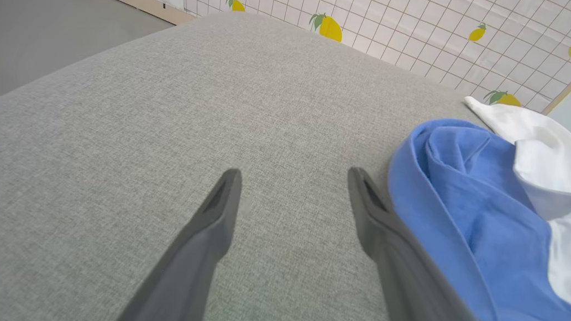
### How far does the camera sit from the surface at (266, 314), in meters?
0.128 m.

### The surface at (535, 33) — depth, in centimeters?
67.0 cm.

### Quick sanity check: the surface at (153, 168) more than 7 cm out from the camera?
Yes.

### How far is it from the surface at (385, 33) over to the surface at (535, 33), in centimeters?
37.7 cm.

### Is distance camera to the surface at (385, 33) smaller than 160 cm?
Yes.

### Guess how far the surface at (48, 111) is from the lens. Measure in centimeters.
18.5 cm.

